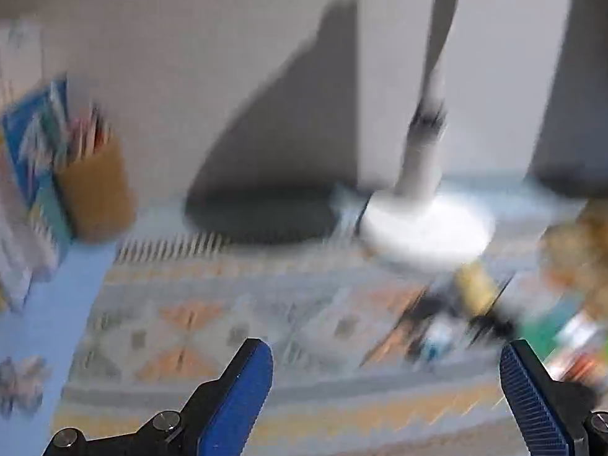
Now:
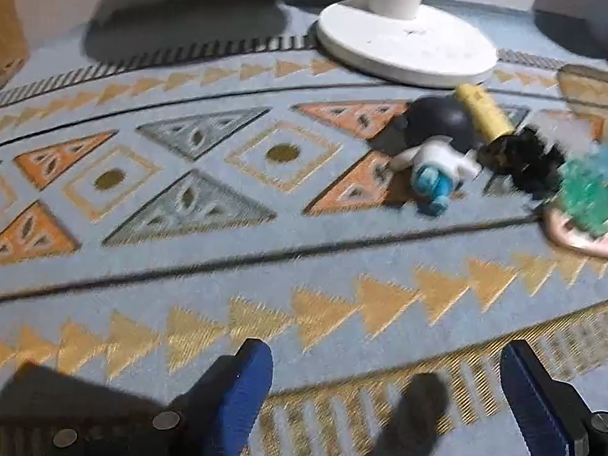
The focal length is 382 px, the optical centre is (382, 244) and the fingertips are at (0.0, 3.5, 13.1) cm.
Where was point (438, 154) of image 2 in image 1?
[443, 320]
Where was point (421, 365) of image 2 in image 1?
[417, 443]
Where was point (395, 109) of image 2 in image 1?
[417, 291]
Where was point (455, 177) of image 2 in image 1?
[453, 335]
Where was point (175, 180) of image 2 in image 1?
[280, 340]
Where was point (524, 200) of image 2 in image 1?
[497, 348]
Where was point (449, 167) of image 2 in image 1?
[449, 328]
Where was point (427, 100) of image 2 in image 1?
[437, 285]
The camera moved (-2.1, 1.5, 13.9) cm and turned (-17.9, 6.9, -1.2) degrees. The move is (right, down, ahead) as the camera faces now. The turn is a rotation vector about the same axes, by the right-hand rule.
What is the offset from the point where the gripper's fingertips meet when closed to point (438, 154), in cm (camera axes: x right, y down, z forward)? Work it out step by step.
In image 1: (443, 320)
Lens distortion: too large to triangulate
Depth by eye ≈ 18.1 cm
Right of the camera = (x - centre x) × depth / focal length = (438 - 382) × 18.1 / 382 = 2.7 cm
Down from the camera = (y - centre y) × depth / focal length = (154 - 244) × 18.1 / 382 = -4.3 cm
Offset = (right, down, depth) - fingertips = (2.7, -4.3, 18.1) - (0.0, 3.5, 13.1) = (2.7, -7.8, 5.0) cm
Is that point where the fingertips would close? no
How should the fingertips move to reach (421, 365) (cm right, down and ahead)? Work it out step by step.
In image 1: (417, 443)
Lens distortion: too large to triangulate
Depth by eye ≈ 14.2 cm
Right of the camera ≈ 1.5 cm
Down from the camera ≈ 4.7 cm
Offset = (right, down, depth) - fingertips = (1.5, 4.7, 14.2) - (0.0, 3.5, 13.1) = (1.5, 1.2, 1.1) cm
Is that point where the fingertips would close? maybe
